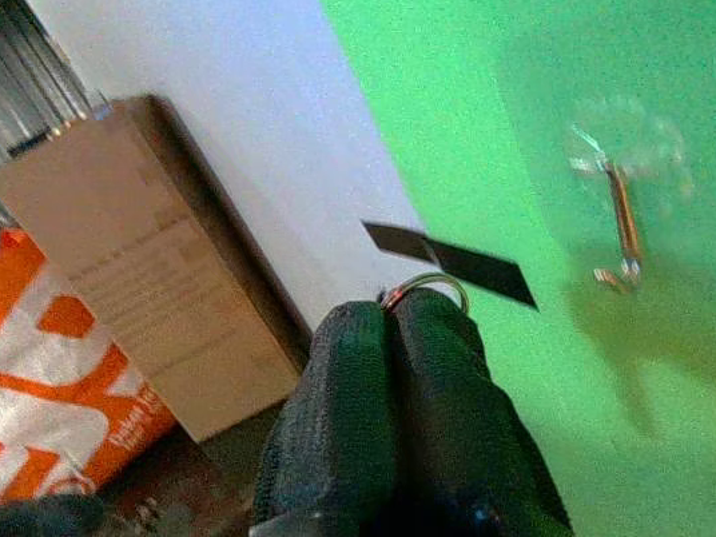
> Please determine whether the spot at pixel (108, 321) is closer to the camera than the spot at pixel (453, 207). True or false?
False
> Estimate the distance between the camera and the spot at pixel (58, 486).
689 mm
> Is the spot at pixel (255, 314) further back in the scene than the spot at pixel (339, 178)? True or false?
True
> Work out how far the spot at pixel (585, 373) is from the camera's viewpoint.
153 mm
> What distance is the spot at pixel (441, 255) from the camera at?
198 mm
